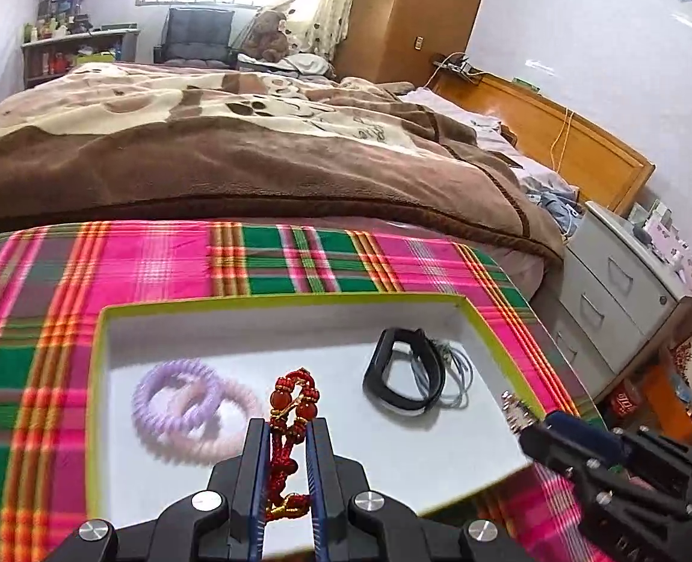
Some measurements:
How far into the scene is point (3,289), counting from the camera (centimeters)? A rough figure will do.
20cm
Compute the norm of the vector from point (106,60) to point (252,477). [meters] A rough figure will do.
2.54m
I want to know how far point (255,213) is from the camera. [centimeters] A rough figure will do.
62cm
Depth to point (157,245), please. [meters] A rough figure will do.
0.29m
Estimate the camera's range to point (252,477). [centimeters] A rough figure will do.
8cm
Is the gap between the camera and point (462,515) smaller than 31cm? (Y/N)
Y
